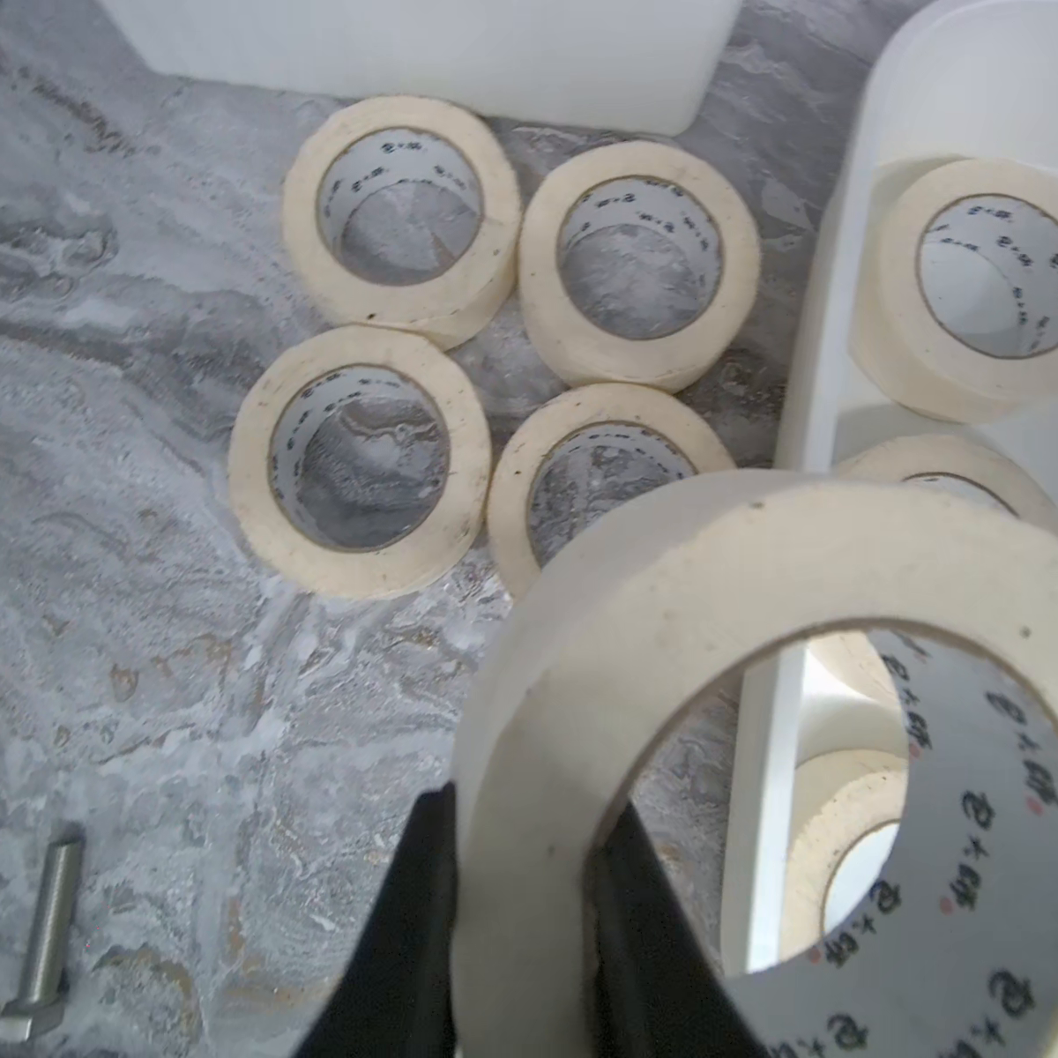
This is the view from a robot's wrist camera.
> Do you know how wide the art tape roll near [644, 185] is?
113 millimetres
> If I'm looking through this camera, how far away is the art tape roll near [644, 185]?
292 millimetres
